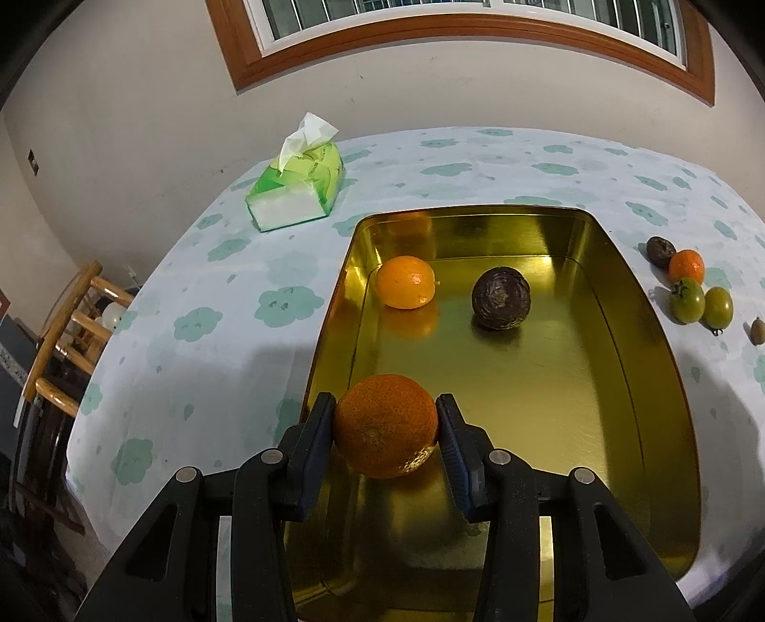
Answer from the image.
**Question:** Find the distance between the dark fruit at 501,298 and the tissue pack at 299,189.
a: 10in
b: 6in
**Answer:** a

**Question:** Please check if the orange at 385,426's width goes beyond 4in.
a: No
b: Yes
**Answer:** a

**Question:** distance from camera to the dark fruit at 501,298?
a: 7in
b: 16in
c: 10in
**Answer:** a

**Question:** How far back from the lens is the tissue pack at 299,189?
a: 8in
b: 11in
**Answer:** b

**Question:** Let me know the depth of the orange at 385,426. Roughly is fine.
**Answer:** 4in

